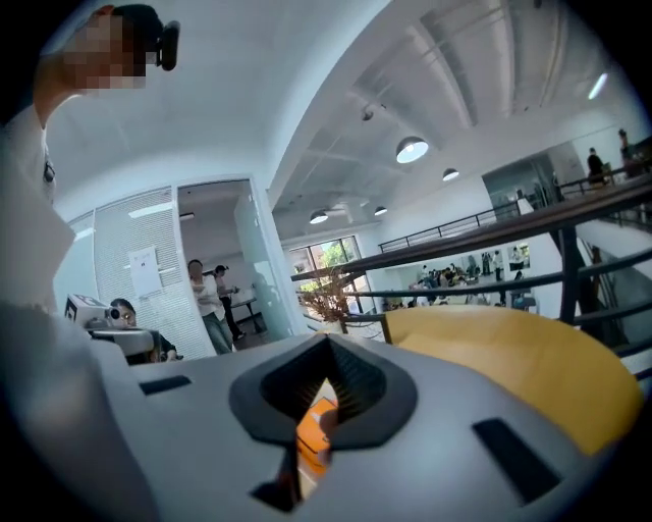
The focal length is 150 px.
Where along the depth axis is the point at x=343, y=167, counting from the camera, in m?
The point at x=343, y=167 sits about 3.715 meters away.
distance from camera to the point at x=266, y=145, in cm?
Around 163.2 centimeters.
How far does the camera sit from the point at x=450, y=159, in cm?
The depth is 338.9 centimeters.
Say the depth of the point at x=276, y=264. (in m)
I'd say 1.660 meters.
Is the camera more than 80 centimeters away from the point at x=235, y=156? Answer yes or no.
yes
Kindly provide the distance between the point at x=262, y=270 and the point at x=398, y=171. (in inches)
They're about 203.5 inches apart.
